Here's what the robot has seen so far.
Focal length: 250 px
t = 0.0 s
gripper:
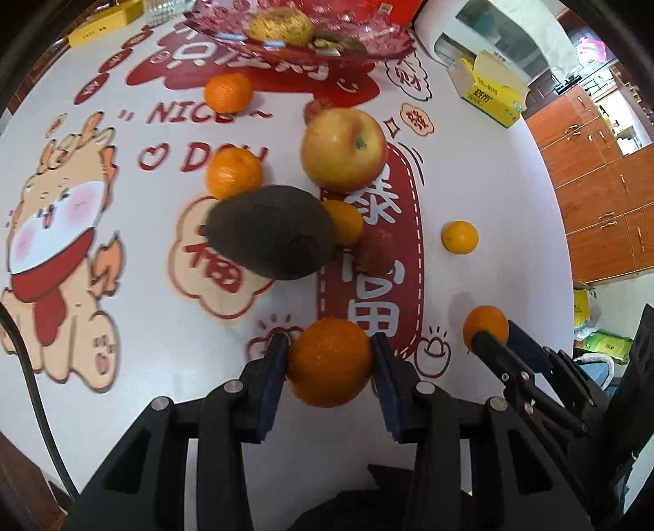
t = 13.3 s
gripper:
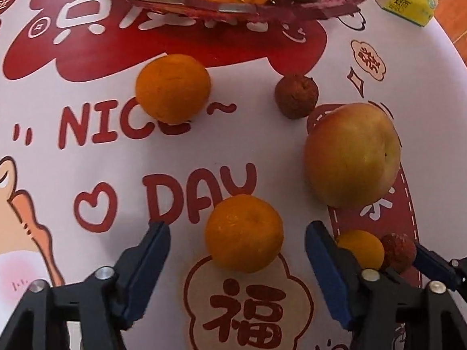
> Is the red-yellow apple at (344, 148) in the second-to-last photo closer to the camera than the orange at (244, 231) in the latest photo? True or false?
false
